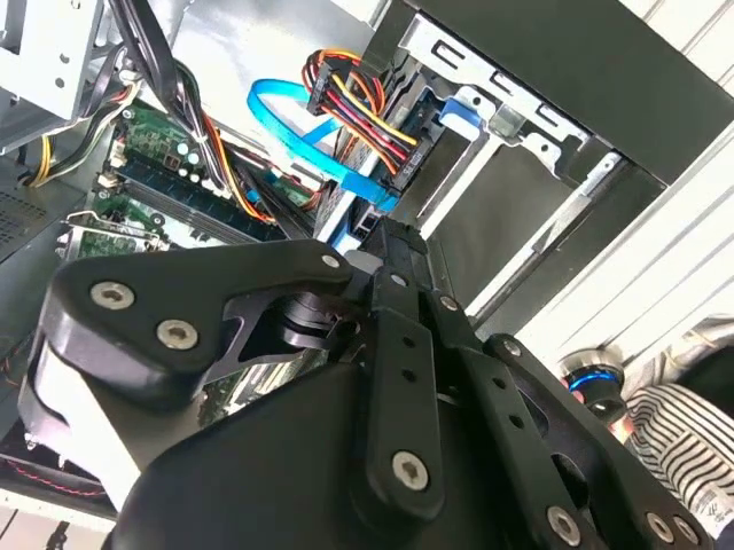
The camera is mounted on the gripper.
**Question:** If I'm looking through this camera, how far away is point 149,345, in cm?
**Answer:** Roughly 6.7 cm from the viewpoint.

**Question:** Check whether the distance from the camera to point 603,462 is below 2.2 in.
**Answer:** Nope

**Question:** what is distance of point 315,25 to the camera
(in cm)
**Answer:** About 30.4 cm from the camera.

